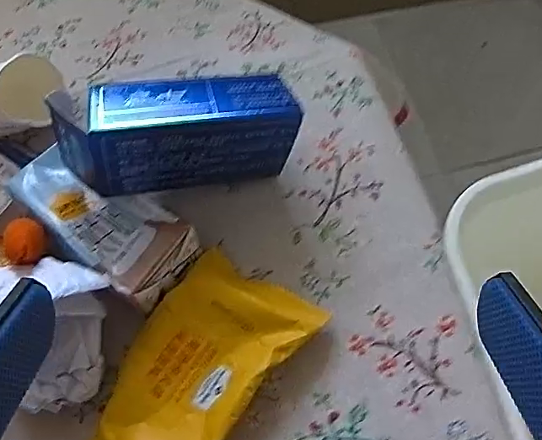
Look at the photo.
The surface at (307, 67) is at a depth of 36.0 centimetres.
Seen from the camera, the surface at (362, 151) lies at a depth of 31.1 centimetres.
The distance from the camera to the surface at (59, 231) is 26.8 centimetres.
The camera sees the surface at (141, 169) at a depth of 26.9 centimetres.
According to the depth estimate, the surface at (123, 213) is 28.0 centimetres from the camera.
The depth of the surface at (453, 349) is 24.3 centimetres.
